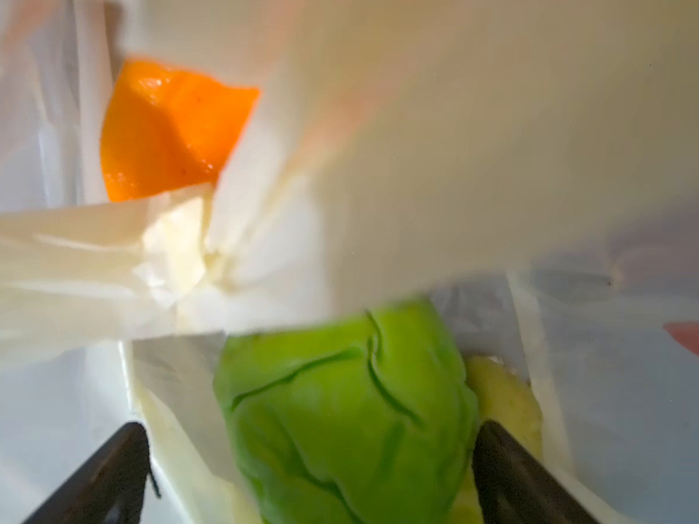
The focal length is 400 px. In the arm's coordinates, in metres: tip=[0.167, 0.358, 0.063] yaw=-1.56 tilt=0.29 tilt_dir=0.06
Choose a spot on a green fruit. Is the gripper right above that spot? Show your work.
Green fruit: at (348, 402)
Where the gripper would land: (305, 441)
Gap right in the image ≈ 0.009 m
Gap up in the image ≈ 0.017 m
Image right, in the arm's axes = (cos(yaw), sin(yaw)) = (cos(-1.56), sin(-1.56)) = (0.011, -1.000)
Image up, in the arm's axes = (-sin(yaw), cos(yaw)) = (1.000, 0.011)
Move = gap right · image right + gap up · image up = 0.009 · (0.011, -1.000) + 0.017 · (1.000, 0.011) = (0.017, -0.009) m
New position = tip + move = (0.167, 0.358) + (0.017, -0.009) = (0.184, 0.349) m
Distance to move = √(0.017² + (-0.009)²) = 0.019 m
Lined up (within 0.02 m)? 0.019 < 0.02, so yes
